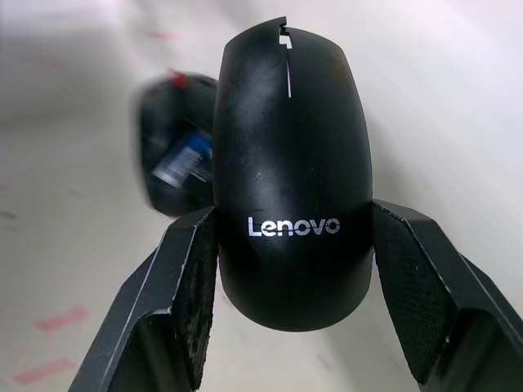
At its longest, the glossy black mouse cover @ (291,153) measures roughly ten centimetres.
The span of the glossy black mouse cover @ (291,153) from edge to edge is five centimetres.
